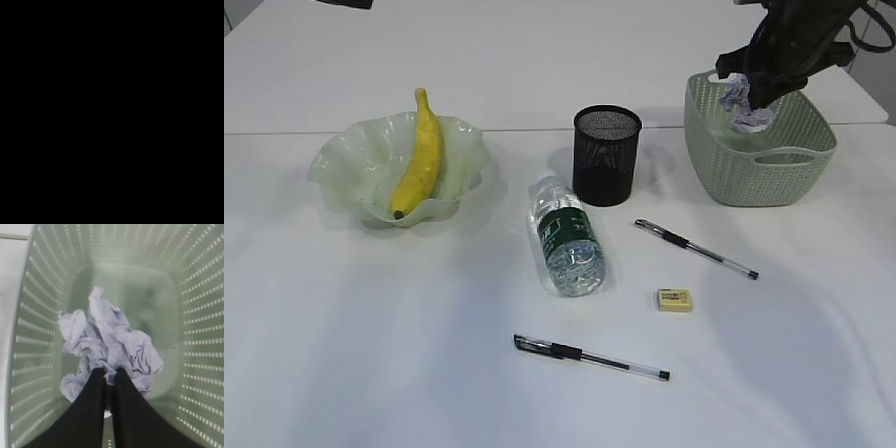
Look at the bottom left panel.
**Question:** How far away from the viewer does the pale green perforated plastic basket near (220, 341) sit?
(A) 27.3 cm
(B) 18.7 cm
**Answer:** B

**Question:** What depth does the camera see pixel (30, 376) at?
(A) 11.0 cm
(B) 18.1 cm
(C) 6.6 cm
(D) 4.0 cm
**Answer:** B

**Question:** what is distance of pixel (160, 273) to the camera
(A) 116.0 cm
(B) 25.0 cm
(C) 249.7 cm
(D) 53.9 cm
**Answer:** B

